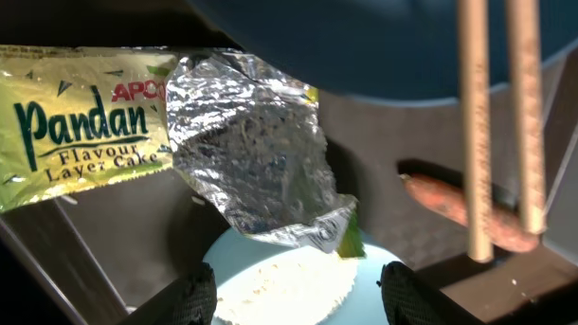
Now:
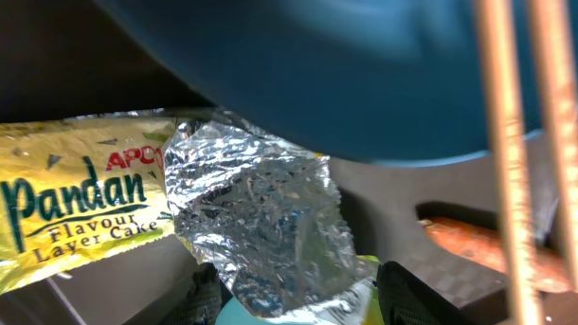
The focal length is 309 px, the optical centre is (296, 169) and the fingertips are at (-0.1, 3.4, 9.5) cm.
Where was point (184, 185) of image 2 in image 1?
[183, 122]
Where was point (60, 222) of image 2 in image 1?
[68, 146]
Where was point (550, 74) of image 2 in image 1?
[516, 28]
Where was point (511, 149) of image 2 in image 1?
[477, 96]
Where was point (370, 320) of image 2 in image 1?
[344, 246]
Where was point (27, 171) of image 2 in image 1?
[40, 96]
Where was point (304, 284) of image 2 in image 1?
[289, 216]
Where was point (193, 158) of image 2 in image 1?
[193, 97]
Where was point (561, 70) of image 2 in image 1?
[527, 23]
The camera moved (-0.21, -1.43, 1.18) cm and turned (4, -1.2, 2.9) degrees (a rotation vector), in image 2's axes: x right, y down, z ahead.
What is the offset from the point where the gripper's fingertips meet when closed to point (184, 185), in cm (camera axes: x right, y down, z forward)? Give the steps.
In image 1: (183, 122)
Lens distortion: small
Without the rotation = (183, 122) rotated by (-4, 1.2, -2.9) degrees = (189, 150)
Shift in y = 150 − 185 = -35 px
Pixels from centre = 150 − 169 = -19 px
Depth = (focal length × move down − pixels from centre × move ahead) / shift = (309 × (-1.43) − (-19) × 1.18) / (-35) = (-441.87 − (-22.42)) / (-35) = -419.45 / (-35) = 12.0 cm
Right of the camera = (x − centre x) × depth / focal length = (184 − 296) × 12.0 / 309 = -4.3 cm
Down from the camera = (y − centre y) × depth / focal length = (185 − 169) × 12.0 / 309 = 0.6 cm
From the fingertips = (right, down, depth) − fingertips = (-4.3, 0.6, 12.0) − (-0.1, 3.4, 9.5) = (-4.2, -2.8, 2.5) cm
Between the fingers? no
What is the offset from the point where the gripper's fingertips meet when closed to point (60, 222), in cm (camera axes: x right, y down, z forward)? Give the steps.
In image 1: (68, 146)
Lens distortion: small
Without the rotation = (68, 146) rotated by (-4, 1.2, -2.9) degrees = (78, 179)
Shift in y = 179 − 222 = -43 px
Pixels from centre = 179 − 169 = 10 px
Depth = (focal length × move down − pixels from centre × move ahead) / shift = (309 × (-1.43) − 10 × 1.18) / (-43) = (-441.87 − 11.8) / (-43) = -453.67 / (-43) = 10.6 cm
Right of the camera = (x − centre x) × depth / focal length = (60 − 296) × 10.6 / 309 = -8.1 cm
Down from the camera = (y − centre y) × depth / focal length = (222 − 169) × 10.6 / 309 = 1.8 cm
From the fingertips = (right, down, depth) − fingertips = (-8.1, 1.8, 10.6) − (-0.1, 3.4, 9.5) = (-8.0, -1.6, 1.1) cm
Between the fingers? no
